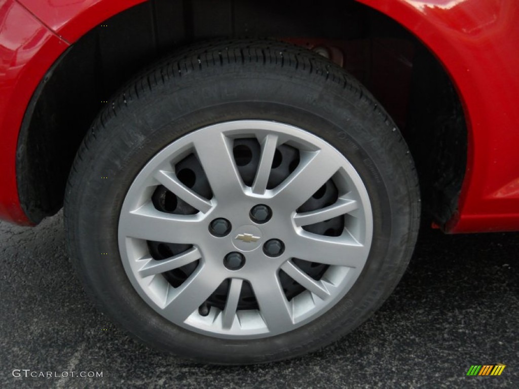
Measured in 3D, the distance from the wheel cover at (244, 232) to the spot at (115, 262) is 0.2 metres.
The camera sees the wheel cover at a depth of 1.4 metres.
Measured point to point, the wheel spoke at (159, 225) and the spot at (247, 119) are 0.2 metres apart.
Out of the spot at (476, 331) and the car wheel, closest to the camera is the car wheel.
